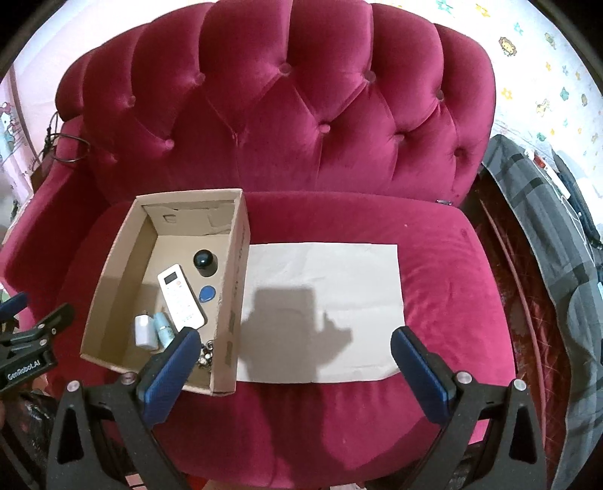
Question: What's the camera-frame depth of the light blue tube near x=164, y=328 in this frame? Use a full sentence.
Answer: The depth of the light blue tube near x=164, y=328 is 31.4 centimeters.

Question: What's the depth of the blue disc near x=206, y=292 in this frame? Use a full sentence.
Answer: The depth of the blue disc near x=206, y=292 is 37.1 centimeters.

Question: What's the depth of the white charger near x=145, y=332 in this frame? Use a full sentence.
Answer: The depth of the white charger near x=145, y=332 is 29.0 centimeters.

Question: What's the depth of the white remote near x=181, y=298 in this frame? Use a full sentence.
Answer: The depth of the white remote near x=181, y=298 is 34.4 centimeters.

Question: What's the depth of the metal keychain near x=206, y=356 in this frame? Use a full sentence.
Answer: The depth of the metal keychain near x=206, y=356 is 31.0 centimeters.

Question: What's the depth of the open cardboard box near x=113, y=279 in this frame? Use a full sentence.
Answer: The depth of the open cardboard box near x=113, y=279 is 28.5 centimeters.

